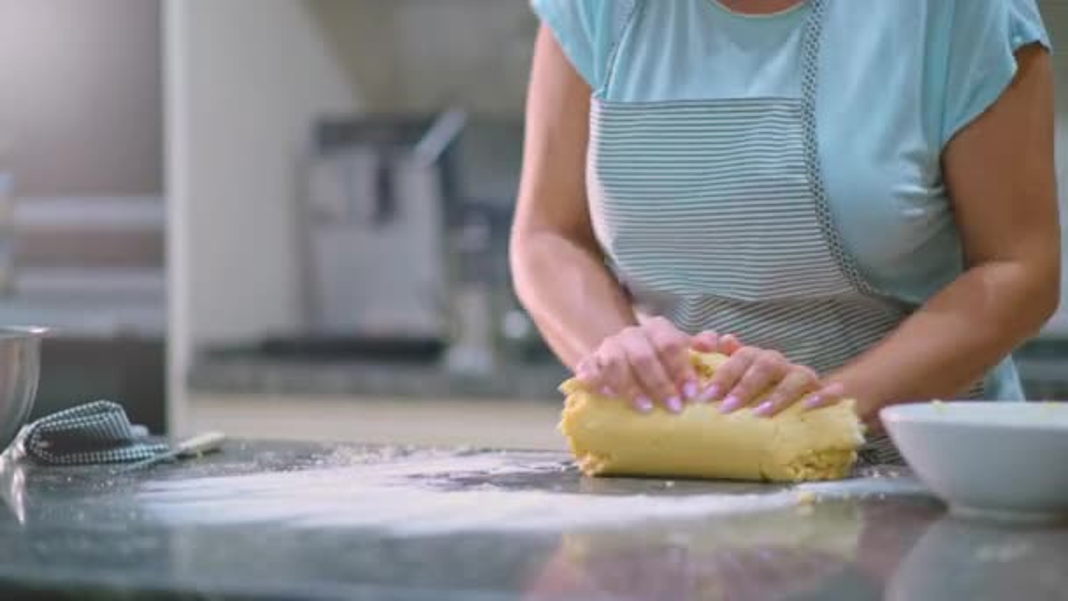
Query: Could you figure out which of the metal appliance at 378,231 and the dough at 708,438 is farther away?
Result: The metal appliance, it's more distant.
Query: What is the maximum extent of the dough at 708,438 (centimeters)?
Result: It measures roughly 23.4 centimeters.
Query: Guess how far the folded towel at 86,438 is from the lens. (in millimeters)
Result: Maybe 2011 millimeters.
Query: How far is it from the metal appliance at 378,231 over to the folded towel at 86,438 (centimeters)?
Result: It's about 179.1 centimeters.
